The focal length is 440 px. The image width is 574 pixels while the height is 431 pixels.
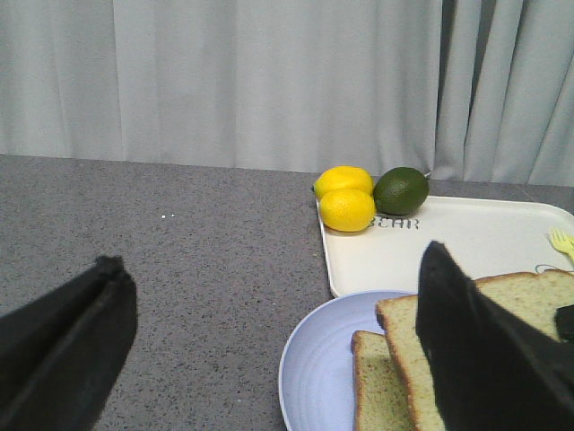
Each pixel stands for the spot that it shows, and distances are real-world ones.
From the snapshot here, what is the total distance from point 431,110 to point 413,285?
340mm

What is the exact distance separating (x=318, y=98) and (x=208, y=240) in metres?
0.307

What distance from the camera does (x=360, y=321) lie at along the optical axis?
1.340 feet

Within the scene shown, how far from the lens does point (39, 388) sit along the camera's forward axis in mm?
68

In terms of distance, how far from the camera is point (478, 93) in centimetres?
71.4

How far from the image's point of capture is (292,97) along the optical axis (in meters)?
0.704

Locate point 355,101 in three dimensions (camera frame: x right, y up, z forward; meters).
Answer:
(0.110, 0.153, 0.713)

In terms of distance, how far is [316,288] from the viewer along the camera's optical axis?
47.0 cm

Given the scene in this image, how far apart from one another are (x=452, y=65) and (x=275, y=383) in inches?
21.60

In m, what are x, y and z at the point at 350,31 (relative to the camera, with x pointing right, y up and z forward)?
(0.094, 0.245, 0.662)

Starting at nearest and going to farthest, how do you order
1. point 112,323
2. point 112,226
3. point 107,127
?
1. point 112,323
2. point 112,226
3. point 107,127

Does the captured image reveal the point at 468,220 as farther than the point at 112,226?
Yes

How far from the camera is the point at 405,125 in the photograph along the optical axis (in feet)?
2.420

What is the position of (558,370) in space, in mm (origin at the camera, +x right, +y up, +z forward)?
(40, -26, 66)

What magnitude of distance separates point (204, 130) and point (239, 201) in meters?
0.155

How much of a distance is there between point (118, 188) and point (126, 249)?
0.553ft

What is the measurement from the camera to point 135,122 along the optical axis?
705 mm

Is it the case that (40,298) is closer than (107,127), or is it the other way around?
(40,298)

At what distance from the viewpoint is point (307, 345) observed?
37.0cm

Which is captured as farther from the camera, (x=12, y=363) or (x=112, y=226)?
(x=112, y=226)

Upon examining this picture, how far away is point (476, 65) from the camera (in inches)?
27.53

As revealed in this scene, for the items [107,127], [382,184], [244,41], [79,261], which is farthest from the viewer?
[107,127]

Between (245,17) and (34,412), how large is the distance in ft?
2.127
